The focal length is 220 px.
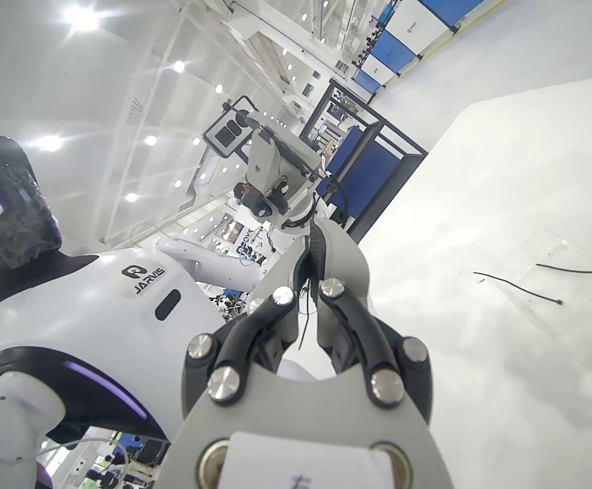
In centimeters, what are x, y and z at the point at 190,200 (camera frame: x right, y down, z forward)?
(-299.8, -106.1, 632.2)

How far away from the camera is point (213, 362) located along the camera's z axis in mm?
70

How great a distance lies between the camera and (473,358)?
0.28 m

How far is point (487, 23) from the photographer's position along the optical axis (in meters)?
2.22

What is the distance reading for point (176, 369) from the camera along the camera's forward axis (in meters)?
0.34

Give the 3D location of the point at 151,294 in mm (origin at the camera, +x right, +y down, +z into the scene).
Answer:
(-236, 94, 358)

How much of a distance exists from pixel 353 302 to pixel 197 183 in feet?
22.69

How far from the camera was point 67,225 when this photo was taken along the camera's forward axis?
3.57m

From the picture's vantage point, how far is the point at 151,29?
2.94m

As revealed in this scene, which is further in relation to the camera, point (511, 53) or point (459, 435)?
point (511, 53)

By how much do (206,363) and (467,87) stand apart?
2920mm

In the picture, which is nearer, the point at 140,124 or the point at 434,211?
the point at 434,211

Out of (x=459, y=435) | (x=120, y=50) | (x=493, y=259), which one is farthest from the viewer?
(x=120, y=50)

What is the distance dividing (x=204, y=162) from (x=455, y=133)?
6.47 meters

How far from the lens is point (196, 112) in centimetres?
487.6

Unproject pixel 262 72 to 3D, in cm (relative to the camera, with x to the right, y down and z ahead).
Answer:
(-89.6, -445.8, 584.0)

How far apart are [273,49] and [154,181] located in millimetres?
4595

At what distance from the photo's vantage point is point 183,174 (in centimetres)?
574.8

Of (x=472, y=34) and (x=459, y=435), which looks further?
(x=472, y=34)

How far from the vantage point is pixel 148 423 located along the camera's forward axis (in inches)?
12.20

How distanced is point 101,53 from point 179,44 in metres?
1.39

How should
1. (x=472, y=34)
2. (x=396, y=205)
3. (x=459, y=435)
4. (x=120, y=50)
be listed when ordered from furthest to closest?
(x=120, y=50)
(x=472, y=34)
(x=396, y=205)
(x=459, y=435)

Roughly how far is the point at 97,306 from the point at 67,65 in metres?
3.90
